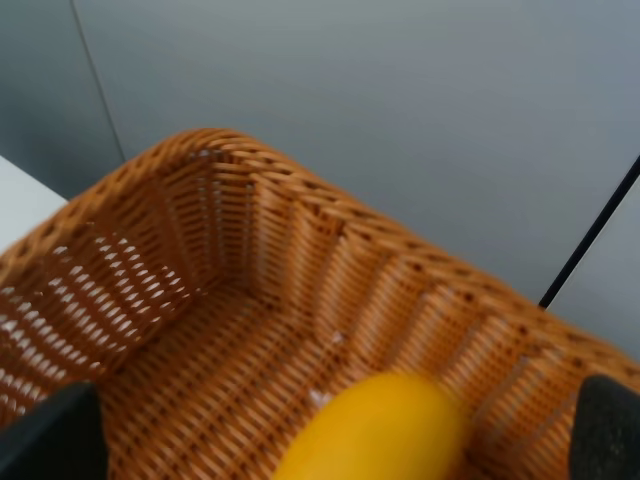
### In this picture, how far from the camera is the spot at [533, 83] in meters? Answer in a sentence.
The z-distance from the camera to the spot at [533, 83] is 0.319 m.

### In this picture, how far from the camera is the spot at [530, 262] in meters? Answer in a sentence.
The z-distance from the camera to the spot at [530, 262] is 0.400 m.

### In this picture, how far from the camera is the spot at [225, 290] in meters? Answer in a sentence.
The z-distance from the camera to the spot at [225, 290] is 0.385 m.

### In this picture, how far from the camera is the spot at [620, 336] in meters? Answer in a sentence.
The z-distance from the camera to the spot at [620, 336] is 0.402 m.

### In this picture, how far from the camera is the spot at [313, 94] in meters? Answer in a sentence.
The z-distance from the camera to the spot at [313, 94] is 0.413 m.

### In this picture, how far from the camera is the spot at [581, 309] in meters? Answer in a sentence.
The z-distance from the camera to the spot at [581, 309] is 0.405 m.

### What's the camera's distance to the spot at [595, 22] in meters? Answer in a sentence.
The distance from the camera to the spot at [595, 22] comes out to 0.282 m.

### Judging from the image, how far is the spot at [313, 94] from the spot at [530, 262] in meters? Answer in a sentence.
The straight-line distance between the spot at [313, 94] and the spot at [530, 262] is 0.182 m.

